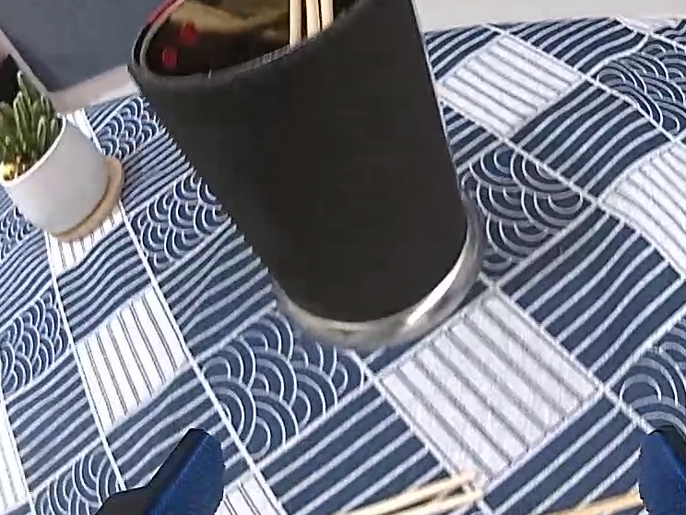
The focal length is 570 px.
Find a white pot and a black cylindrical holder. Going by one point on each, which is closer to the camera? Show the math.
White pot: pixel (64, 185), depth: about 34.4 cm
Black cylindrical holder: pixel (320, 144), depth: about 18.1 cm
Depths: 18.1 < 34.4
Closer to the camera: black cylindrical holder
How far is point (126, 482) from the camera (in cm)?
26.5
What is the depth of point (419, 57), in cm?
19.1
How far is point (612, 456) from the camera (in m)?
0.225
